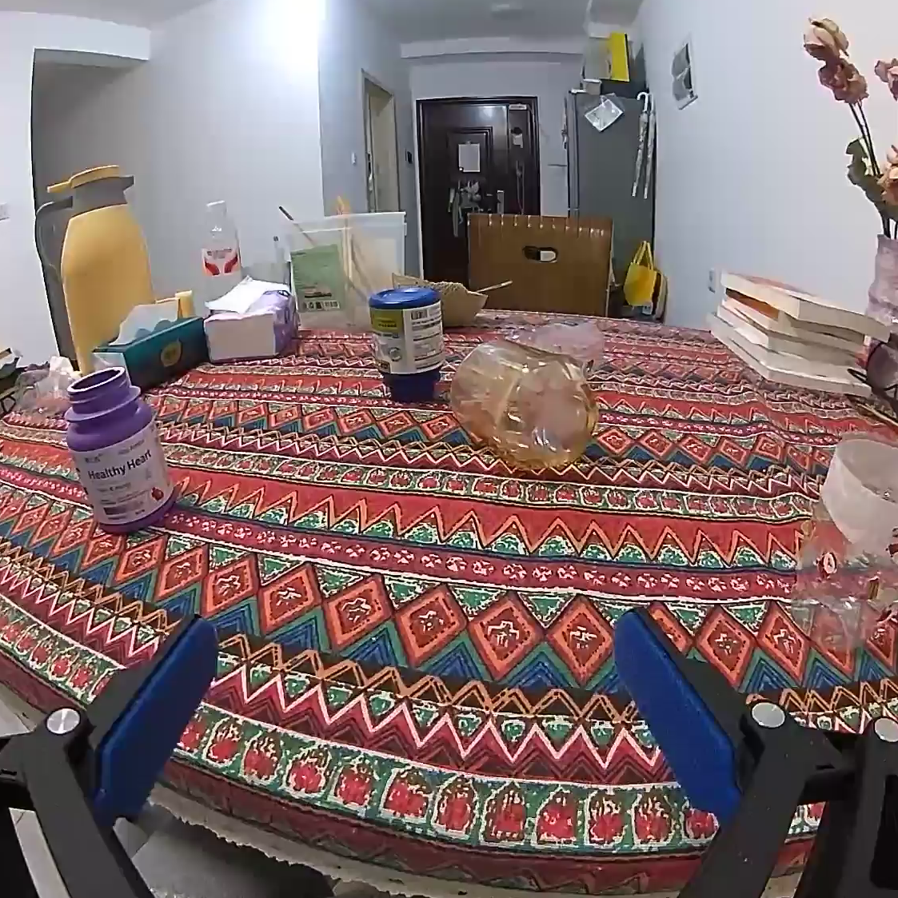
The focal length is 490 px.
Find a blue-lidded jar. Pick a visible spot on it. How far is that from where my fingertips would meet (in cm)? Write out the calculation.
Where the fingertips would meet: at (420, 608), depth ≈ 12.9 cm
Blue-lidded jar: at (409, 341), depth ≈ 40.8 cm
Ahead = object depth - fingertip depth = 40.8 - 12.9 = 27.9 cm
Right of the fingertips ≈ -0.8 cm
Down from the fingertips ≈ -14.8 cm
Distance = √(ahead² + right² + down²) = √(27.9² + (-0.8)² + (-14.8)²) = 31.6 cm
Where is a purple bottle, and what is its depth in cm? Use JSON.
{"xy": [110, 436], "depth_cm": 25.6}
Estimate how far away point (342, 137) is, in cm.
265.8
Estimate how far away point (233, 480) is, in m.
0.34
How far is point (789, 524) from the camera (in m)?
0.26
